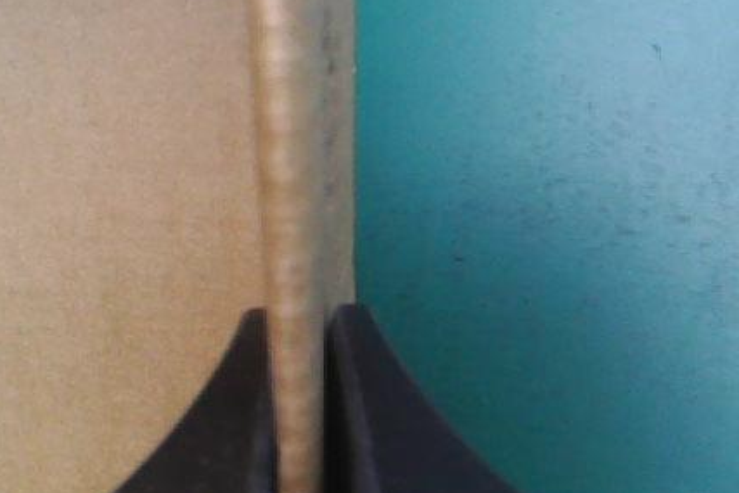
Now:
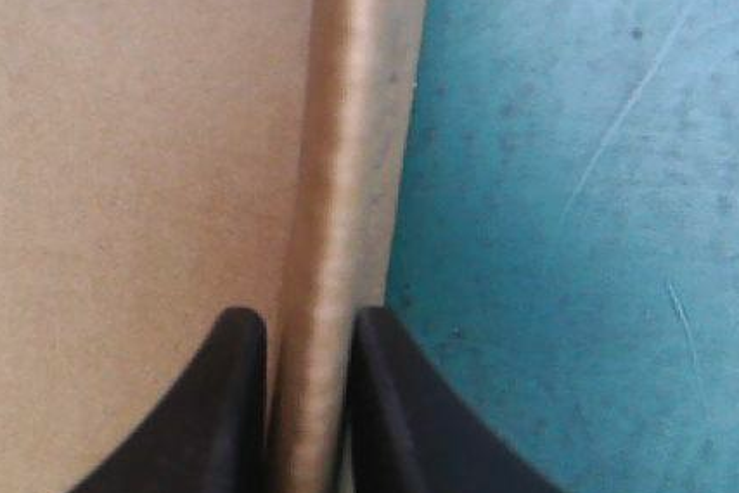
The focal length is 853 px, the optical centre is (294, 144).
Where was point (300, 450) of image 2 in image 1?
moved
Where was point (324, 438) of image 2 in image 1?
moved
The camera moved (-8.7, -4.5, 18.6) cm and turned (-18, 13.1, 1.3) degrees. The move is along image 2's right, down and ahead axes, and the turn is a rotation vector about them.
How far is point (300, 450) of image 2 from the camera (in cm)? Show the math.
In image 1: it moved, so can't triangulate
Estimated depth ≈ 10.2 cm
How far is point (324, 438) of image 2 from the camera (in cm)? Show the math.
In image 1: it moved, so can't triangulate
Estimated depth ≈ 10.2 cm
